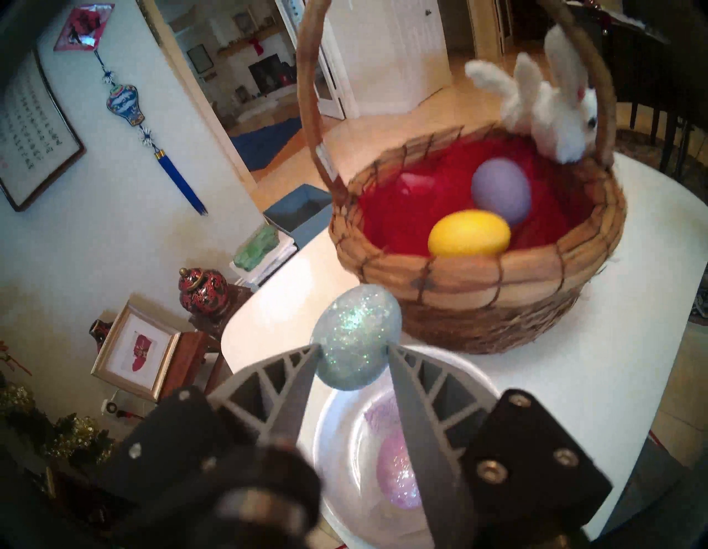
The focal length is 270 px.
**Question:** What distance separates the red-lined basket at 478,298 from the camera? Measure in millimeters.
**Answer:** Roughly 149 millimeters

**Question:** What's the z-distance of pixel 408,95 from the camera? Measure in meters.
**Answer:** Roughly 2.738 meters

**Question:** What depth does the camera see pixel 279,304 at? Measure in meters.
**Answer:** Roughly 0.361 meters

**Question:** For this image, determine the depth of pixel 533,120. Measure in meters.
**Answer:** Roughly 0.197 meters

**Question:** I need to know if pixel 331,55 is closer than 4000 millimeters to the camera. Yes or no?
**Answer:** Yes

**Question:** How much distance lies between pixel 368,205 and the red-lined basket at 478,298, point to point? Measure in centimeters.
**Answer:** Roughly 14.4 centimeters

